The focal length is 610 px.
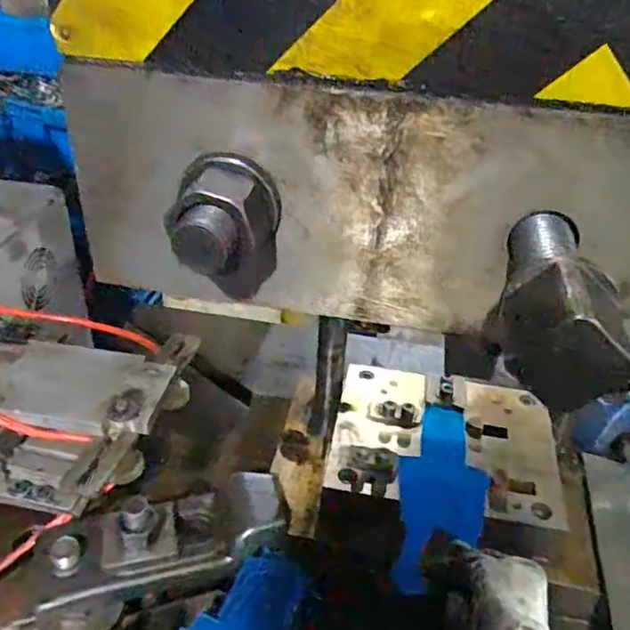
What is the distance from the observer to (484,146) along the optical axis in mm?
227

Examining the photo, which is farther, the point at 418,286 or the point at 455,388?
the point at 455,388

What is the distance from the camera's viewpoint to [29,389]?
46.7cm

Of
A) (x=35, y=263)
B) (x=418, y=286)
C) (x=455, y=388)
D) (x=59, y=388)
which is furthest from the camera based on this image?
(x=35, y=263)

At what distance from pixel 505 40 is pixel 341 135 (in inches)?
2.56

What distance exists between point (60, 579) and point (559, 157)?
473mm

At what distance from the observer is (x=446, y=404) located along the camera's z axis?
584 mm

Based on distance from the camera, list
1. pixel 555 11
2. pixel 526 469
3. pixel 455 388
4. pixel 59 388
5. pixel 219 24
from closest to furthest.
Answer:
1. pixel 555 11
2. pixel 219 24
3. pixel 59 388
4. pixel 526 469
5. pixel 455 388

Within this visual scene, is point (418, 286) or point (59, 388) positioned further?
point (59, 388)

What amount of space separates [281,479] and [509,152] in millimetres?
426

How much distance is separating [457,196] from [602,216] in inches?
2.12

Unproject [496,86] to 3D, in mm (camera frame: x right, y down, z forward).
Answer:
(64, -80, 215)

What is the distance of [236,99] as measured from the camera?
0.774 feet

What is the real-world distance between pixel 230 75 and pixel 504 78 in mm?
100

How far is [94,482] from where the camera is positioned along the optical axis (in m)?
0.414

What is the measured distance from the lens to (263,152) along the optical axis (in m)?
0.244

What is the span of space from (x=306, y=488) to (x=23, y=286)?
28.18 inches

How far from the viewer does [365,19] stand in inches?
8.38

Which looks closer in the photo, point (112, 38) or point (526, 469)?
point (112, 38)

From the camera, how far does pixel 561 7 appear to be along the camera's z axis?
198 millimetres

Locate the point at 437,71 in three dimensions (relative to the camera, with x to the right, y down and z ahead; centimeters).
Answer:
(4.3, -8.6, 21.8)

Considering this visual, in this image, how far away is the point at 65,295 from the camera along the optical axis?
1105 mm

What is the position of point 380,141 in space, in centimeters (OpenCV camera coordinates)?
(2.5, -6.5, 23.2)
